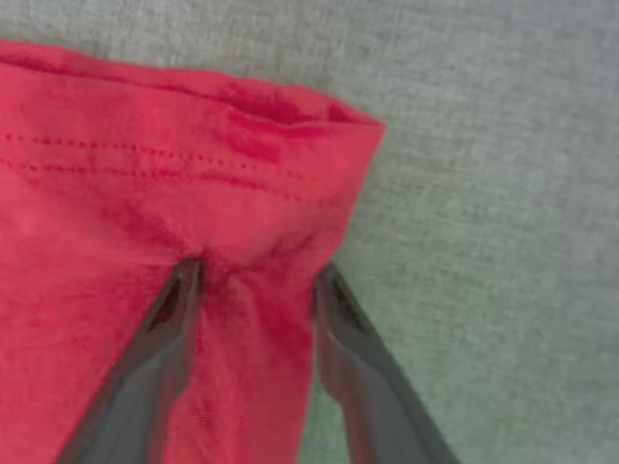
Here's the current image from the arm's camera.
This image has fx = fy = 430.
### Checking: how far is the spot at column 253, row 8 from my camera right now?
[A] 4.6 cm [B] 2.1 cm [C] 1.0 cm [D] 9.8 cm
D

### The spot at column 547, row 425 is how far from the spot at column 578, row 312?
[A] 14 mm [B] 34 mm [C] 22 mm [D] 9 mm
B

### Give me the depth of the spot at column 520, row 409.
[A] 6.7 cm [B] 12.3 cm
B

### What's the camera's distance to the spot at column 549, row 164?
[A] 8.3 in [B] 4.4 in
B

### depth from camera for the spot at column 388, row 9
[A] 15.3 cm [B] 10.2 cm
B

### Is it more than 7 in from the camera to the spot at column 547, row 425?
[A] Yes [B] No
B

